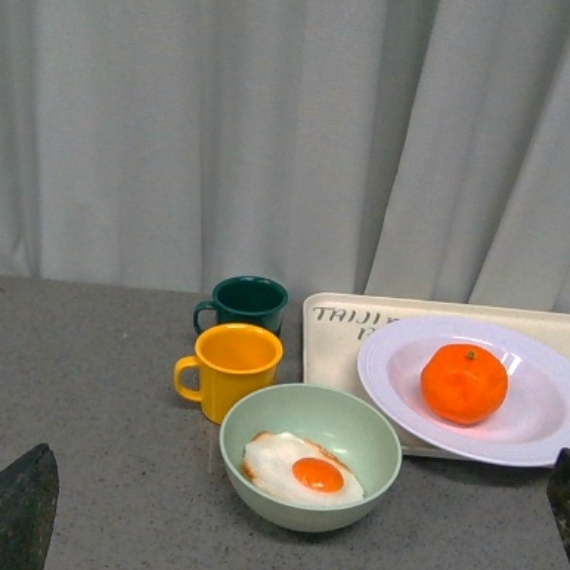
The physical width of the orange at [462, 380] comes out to 0.074 meters.
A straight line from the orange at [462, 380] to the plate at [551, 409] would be 0.118 meters long.
